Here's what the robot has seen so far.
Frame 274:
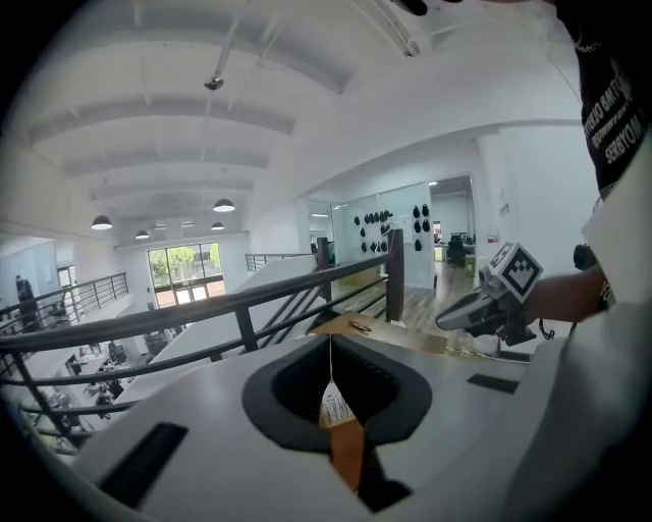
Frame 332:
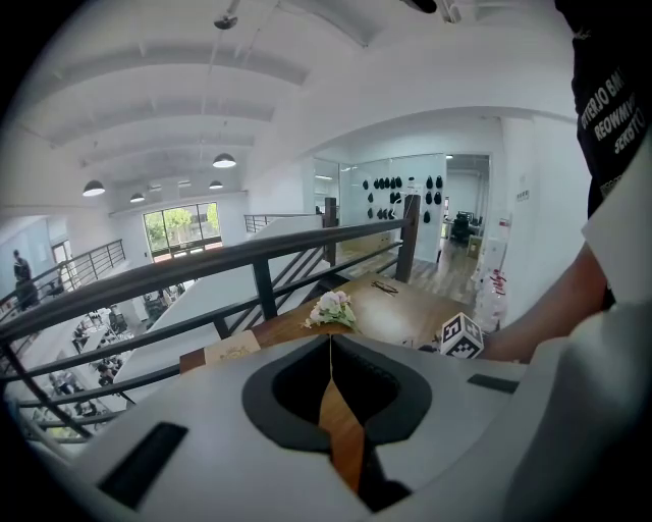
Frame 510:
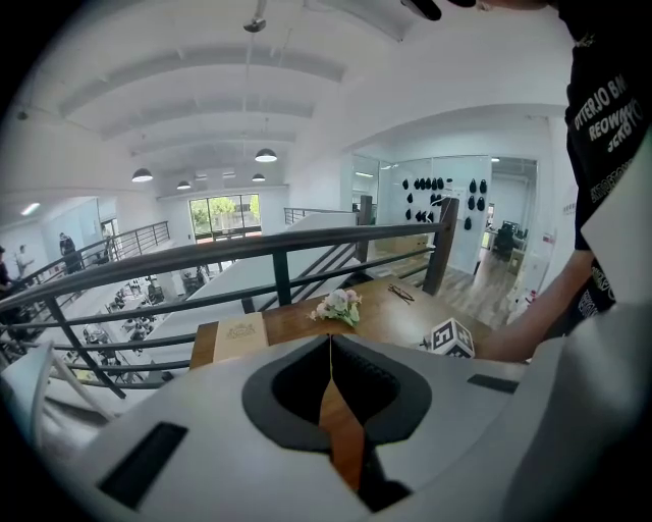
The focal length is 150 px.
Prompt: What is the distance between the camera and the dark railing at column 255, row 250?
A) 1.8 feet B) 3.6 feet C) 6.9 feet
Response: A

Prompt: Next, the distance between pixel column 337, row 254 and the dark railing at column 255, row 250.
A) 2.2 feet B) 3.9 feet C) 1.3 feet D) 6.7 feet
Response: D

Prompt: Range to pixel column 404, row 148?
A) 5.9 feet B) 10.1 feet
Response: B

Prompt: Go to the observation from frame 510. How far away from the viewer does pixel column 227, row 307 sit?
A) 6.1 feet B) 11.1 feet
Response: A

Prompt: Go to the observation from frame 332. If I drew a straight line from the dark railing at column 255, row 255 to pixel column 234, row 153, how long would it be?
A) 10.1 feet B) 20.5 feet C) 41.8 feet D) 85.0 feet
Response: B

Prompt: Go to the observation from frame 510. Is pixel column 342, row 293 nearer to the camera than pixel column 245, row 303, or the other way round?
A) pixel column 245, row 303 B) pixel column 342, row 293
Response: B

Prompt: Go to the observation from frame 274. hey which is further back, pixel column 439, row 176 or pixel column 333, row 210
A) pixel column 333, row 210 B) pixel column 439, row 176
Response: A

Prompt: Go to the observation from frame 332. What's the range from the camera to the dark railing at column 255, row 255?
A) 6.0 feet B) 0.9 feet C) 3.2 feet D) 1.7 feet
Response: D

